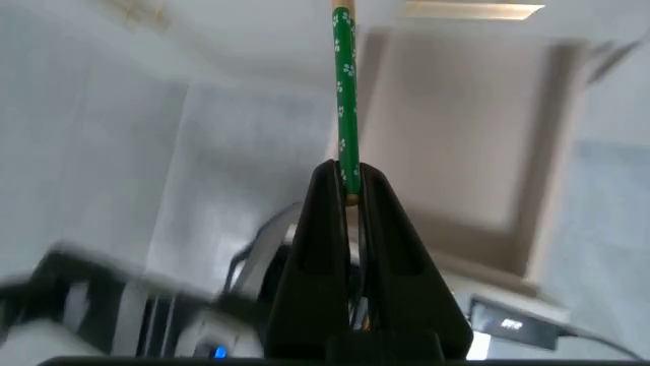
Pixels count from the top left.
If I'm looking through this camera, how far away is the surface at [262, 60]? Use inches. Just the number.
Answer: 31.1
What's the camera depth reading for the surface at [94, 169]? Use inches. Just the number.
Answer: 43.5
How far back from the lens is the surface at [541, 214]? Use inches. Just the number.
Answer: 19.2
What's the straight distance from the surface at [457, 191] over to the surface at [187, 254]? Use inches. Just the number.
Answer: 43.4
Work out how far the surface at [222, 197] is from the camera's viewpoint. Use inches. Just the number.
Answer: 50.0
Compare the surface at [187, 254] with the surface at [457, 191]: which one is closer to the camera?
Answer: surface at [457, 191]
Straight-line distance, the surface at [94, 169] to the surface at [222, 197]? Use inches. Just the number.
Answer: 16.9
